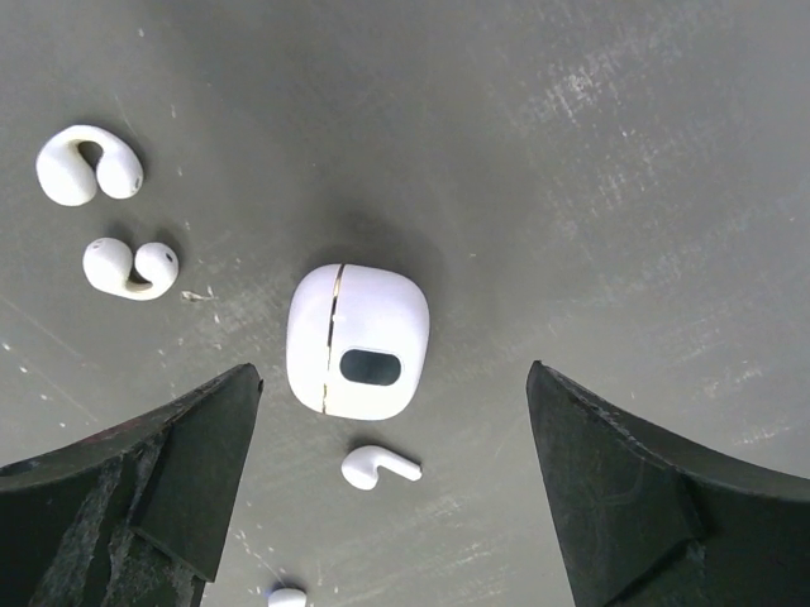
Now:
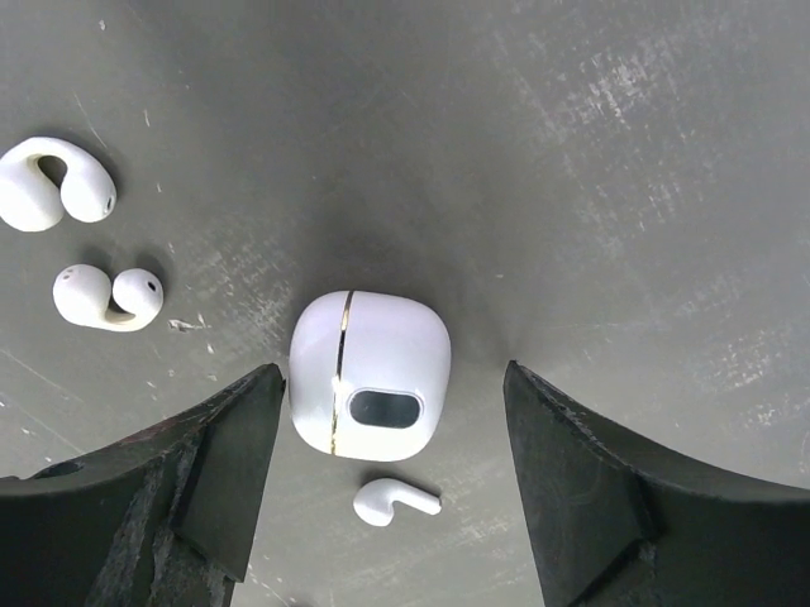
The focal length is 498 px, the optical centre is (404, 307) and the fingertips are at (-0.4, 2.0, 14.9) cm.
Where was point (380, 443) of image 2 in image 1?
[365, 401]
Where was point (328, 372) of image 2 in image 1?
[320, 338]
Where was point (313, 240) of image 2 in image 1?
[311, 220]
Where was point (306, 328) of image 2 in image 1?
[302, 297]
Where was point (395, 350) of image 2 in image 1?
[380, 316]
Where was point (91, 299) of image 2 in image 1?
[115, 268]
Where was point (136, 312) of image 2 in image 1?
[153, 282]
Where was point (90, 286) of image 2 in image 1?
[115, 257]
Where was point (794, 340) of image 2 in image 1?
[730, 318]
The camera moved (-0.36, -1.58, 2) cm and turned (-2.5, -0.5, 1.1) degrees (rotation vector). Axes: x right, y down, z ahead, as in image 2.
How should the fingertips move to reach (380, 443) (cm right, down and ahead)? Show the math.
Same point in image 1: (365, 401)
Lens distortion: small
Without the rotation = (365, 401) rotated by (2.5, 0.5, -1.1) degrees = (371, 379)
Parallax in y = 379 - 443 = -64 px
Pixels from centre = 379 - 307 = 72 px
Depth = (focal length * move down - pixels from centre * move ahead) / parallax = (498 * (-1.58) - 72 * 2) / (-64) = (-786.84 - 144) / (-64) = -930.84 / (-64) = 14.5 cm
Right of the camera = (x - centre x) * depth / focal length = (380 - 404) * 14.5 / 498 = -0.7 cm
Down from the camera = (y - centre y) * depth / focal length = (443 - 307) * 14.5 / 498 = 4.0 cm
From the fingertips = (right, down, depth) - fingertips = (-0.7, 4.0, 14.5) - (-0.4, 2.0, 14.9) = (-0.3, 2.0, -0.4) cm
Would the fingertips close on that exact spot? yes
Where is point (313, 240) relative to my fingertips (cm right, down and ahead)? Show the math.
Same point in image 1: (311, 220)
Lens distortion: small
Without the rotation = (311, 220) rotated by (2.5, 0.5, -1.1) degrees = (313, 199)
Parallax in y = 199 - 240 = -41 px
Pixels from centre = 199 - 307 = -108 px
Depth = (focal length * move down - pixels from centre * move ahead) / parallax = (498 * (-1.58) - (-108) * 2) / (-41) = (-786.84 - (-216)) / (-41) = -570.84 / (-41) = 13.9 cm
Right of the camera = (x - centre x) * depth / focal length = (313 - 404) * 13.9 / 498 = -2.5 cm
Down from the camera = (y - centre y) * depth / focal length = (240 - 307) * 13.9 / 498 = -1.9 cm
From the fingertips = (right, down, depth) - fingertips = (-2.5, -1.9, 13.9) - (-0.4, 2.0, 14.9) = (-2.1, -3.9, -1.0) cm
Would the fingertips close on that exact spot? no
